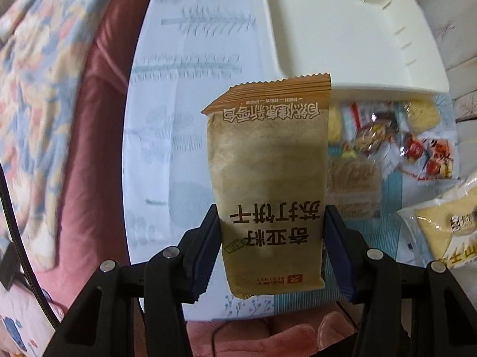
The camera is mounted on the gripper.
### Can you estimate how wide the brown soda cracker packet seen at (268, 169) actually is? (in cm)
5.3 cm

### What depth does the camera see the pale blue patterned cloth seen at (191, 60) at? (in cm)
27.8 cm

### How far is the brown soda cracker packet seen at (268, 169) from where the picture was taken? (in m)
0.101 m

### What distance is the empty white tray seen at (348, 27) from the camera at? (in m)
0.339 m

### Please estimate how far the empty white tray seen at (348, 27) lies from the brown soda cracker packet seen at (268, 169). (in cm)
36.2 cm

